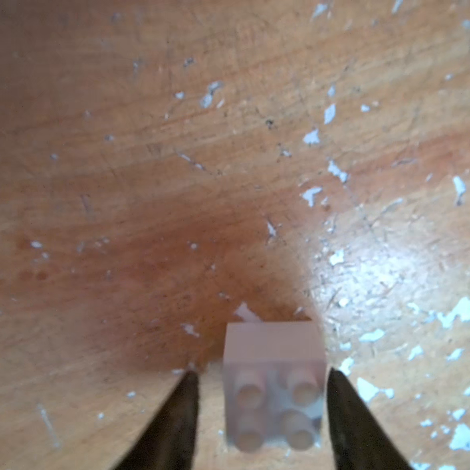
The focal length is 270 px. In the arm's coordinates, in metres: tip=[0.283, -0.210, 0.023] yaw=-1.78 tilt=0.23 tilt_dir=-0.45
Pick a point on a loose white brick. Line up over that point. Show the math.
Loose white brick: at (270, 398)
Going straight down, the gripper lands at: (258, 383)
Gap right in the picture ≈ 0.003 m
Gap up in the picture ≈ 0.005 m, ignoring height (the point only appears below the landing spot because of the viewpoint)
Picture right, in the arm's axes = (cos(yaw), sin(yaw)) = (cos(-1.78), sin(-1.78)) = (-0.208, -0.978)
Picture up, in the arm's axes = (-sin(yaw), cos(yaw)) = (0.978, -0.208)
Move = gap right · picture right + gap up · picture up = 0.003 · (-0.208, -0.978) + 0.005 · (0.978, -0.208) = (0.004, -0.004) m
Target = tip + move = (0.283, -0.210) + (0.004, -0.004) = (0.287, -0.214) m
Length of the move = √(0.004² + (-0.004)²) = 0.006 m
Lined up before the move (within 0.02 m)? 0.006 < 0.02, so yes
